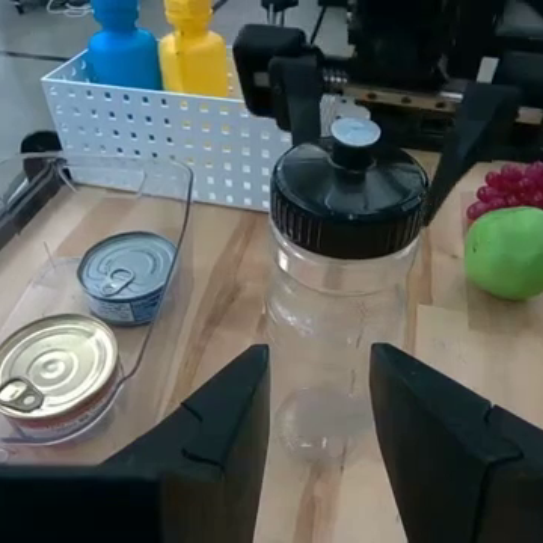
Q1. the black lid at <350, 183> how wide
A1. 63 mm.

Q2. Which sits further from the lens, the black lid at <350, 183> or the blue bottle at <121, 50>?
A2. The blue bottle.

